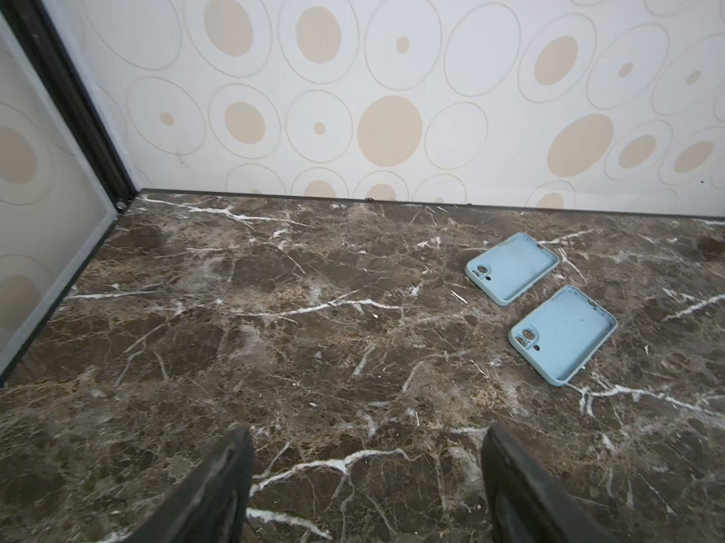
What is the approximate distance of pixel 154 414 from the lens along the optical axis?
28.3 cm

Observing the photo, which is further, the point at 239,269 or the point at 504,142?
the point at 504,142

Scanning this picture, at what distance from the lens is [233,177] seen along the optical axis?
1.704 feet

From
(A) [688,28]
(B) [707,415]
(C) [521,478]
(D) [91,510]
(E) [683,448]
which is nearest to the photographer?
(C) [521,478]

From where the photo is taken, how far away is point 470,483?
0.269 meters

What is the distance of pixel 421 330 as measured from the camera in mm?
367

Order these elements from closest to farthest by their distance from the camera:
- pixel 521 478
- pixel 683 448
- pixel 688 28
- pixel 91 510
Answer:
pixel 521 478, pixel 91 510, pixel 683 448, pixel 688 28

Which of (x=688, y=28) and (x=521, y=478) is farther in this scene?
(x=688, y=28)

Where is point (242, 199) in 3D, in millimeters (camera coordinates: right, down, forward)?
(-194, -109, 495)

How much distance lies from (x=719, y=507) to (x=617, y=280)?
0.268 m

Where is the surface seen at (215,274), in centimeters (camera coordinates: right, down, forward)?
(-18.9, 0.4, 39.3)

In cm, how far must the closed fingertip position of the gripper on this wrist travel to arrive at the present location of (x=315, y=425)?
21.7

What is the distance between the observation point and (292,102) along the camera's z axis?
447 mm

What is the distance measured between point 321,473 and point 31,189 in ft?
1.527

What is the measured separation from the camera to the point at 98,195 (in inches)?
18.95

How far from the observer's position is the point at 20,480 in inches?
9.61

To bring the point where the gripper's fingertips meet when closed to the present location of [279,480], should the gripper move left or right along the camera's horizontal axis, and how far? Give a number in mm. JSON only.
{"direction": "left", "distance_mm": 70}

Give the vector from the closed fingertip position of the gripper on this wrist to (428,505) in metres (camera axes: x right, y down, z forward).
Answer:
(0.056, 0.133, 0.162)

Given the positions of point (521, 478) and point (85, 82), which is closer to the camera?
point (521, 478)

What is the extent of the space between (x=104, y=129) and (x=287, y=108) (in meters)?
0.264

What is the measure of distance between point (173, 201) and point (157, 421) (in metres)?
0.322

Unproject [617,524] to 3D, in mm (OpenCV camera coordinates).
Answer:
(219, 202, 258)

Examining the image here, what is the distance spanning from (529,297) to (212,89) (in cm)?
51.8

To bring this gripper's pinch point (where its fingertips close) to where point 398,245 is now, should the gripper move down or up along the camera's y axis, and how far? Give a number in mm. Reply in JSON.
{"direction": "up", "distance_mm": 87}

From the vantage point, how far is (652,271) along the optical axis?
18.64 inches

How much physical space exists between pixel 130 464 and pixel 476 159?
58.1 centimetres

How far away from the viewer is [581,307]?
409 millimetres
